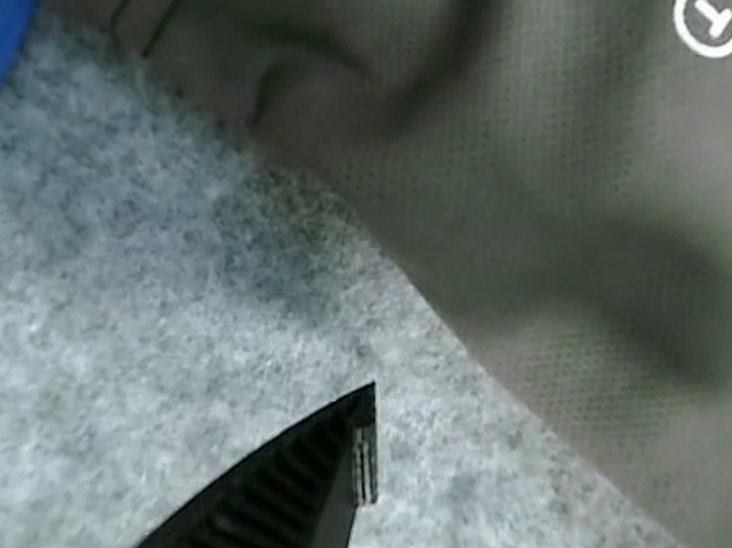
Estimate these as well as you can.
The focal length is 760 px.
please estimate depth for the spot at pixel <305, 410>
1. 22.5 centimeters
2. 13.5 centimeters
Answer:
2
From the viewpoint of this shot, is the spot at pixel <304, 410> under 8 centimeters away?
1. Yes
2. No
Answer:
2
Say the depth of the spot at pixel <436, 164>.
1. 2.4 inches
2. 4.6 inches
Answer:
2
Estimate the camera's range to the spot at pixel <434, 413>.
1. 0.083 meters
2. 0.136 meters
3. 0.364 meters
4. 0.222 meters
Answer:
2
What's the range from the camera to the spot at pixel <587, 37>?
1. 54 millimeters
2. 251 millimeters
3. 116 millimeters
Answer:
3
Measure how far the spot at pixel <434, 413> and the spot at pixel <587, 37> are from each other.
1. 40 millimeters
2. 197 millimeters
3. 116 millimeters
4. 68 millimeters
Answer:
4
